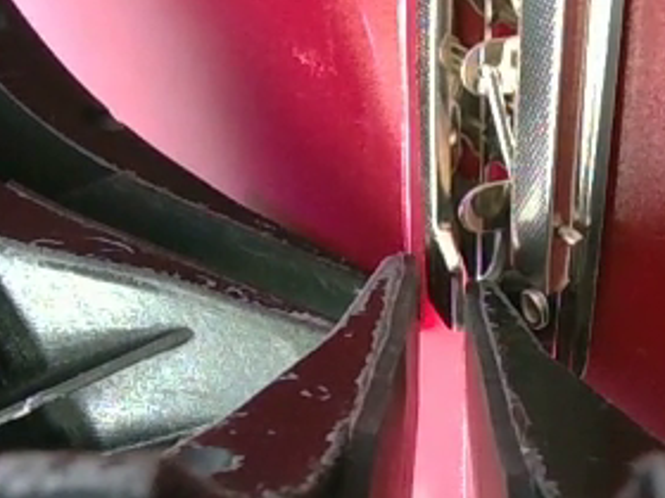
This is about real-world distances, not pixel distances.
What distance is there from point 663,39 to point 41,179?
0.457ft

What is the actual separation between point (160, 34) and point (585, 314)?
0.169 m

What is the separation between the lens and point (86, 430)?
0.195 m

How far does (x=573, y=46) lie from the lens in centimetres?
11.1

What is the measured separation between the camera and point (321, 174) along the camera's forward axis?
0.196 meters

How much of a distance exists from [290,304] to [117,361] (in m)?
0.035

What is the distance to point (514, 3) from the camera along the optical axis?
4.68 inches

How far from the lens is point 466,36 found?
129 millimetres

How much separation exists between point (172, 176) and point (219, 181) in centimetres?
5.6

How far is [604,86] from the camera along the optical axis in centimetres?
11.1

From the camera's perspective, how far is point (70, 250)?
0.568ft

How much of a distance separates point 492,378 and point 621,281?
2.9 centimetres

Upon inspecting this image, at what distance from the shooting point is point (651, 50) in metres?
0.103

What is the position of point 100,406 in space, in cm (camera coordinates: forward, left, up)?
(19.2, 4.5, -3.1)

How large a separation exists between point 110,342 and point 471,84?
91 mm

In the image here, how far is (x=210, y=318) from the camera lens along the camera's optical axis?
17.4 cm

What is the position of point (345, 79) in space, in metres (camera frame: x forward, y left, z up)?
(0.173, -0.003, 0.032)

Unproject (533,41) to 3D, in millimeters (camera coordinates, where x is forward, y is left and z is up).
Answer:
(114, -25, 26)
